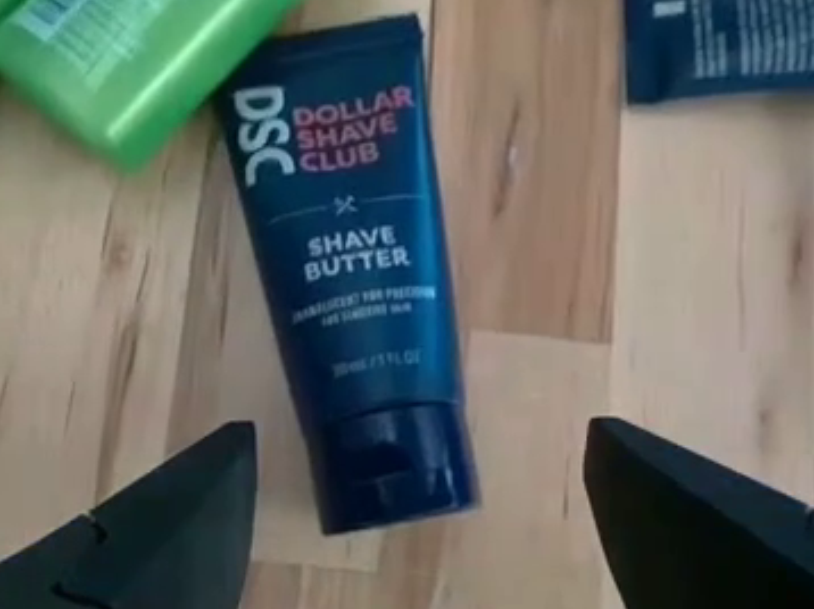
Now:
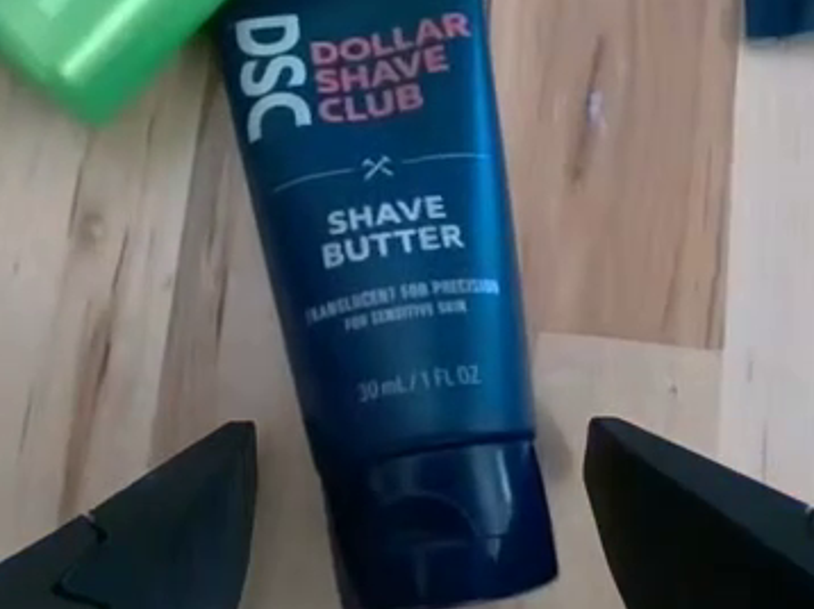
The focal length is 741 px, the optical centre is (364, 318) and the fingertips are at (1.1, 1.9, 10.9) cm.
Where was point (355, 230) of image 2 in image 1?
[329, 252]
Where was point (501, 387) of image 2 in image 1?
[437, 364]
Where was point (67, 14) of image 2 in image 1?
[105, 90]
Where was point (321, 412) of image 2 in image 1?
[304, 386]
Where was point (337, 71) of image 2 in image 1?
[313, 131]
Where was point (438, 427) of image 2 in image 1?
[391, 394]
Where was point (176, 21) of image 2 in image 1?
[189, 95]
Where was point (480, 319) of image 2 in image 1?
[422, 315]
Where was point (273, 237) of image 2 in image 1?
[266, 259]
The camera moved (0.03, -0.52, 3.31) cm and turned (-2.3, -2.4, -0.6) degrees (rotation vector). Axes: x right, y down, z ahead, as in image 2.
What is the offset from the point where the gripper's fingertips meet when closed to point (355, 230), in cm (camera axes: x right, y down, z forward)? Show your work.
Match in image 1: (329, 252)
Lens distortion: small
Corrected for the turn = (329, 252) rotated by (2.3, 2.4, 0.6) degrees = (361, 222)
Disparity in y = 222 − 230 = -8 px, too small to triangulate
Depth by eye ≈ 10.0 cm
Right of the camera = (x − centre x) × depth ÷ focal length = (355 − 364) × 10.0 ÷ 741 = -0.1 cm
Down from the camera = (y − centre y) × depth ÷ focal length = (230 − 318) × 10.0 ÷ 741 = -1.2 cm
From the fingertips = (right, down, depth) − fingertips = (-0.1, -1.2, 10.0) − (1.1, 1.9, 10.9) = (-1.2, -3.1, -0.9) cm
Is that point where the fingertips would close? no
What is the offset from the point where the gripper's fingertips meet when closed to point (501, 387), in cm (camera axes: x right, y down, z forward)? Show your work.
Match in image 1: (437, 364)
Lens distortion: small
Corrected for the turn = (437, 364) rotated by (2.3, 2.4, 0.6) degrees = (468, 335)
Disparity in y = 335 − 387 = -52 px
Pixels from centre = 335 − 318 = 17 px
Depth = (focal length × move down − pixels from centre × move ahead) ÷ disparity = (741 × (-0.52) − 17 × 3.31) ÷ (-52) = (-385.32 − 56.27) ÷ (-52) = -441.59 ÷ (-52) = 8.5 cm
Right of the camera = (x − centre x) × depth ÷ focal length = (501 − 364) × 8.5 ÷ 741 = 1.6 cm
Down from the camera = (y − centre y) × depth ÷ focal length = (387 − 318) × 8.5 ÷ 741 = 0.8 cm
From the fingertips = (right, down, depth) − fingertips = (1.6, 0.8, 8.5) − (1.1, 1.9, 10.9) = (0.5, -1.1, -2.4) cm
Is that point where the fingertips would close? no
